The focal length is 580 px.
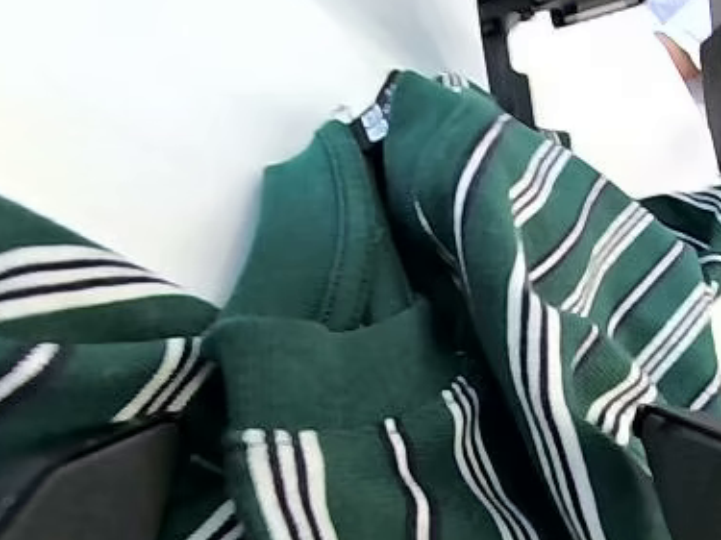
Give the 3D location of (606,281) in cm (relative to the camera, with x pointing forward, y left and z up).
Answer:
(15.5, -6.8, -0.3)

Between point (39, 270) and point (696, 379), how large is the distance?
0.161m

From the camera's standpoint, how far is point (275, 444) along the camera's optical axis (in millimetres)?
97

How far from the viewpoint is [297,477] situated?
9.6 centimetres

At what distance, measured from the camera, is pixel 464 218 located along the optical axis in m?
0.134

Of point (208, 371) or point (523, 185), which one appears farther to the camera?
point (523, 185)

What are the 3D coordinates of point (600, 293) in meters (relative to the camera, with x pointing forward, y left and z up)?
(0.153, -0.065, -0.006)

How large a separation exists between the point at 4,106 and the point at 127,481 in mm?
88

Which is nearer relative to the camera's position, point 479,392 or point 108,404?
point 108,404

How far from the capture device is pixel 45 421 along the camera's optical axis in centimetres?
8.1

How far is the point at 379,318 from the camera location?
0.128m

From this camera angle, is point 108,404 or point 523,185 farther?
point 523,185

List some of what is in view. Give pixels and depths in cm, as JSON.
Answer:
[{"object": "small white tag", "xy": [364, 122], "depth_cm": 15.5}]

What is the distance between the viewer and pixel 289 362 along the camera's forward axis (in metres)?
0.105

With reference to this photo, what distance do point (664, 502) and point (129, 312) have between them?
91 millimetres

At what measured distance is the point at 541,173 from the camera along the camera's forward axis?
0.155m

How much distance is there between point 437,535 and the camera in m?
0.099

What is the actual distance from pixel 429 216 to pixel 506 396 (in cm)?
4.8
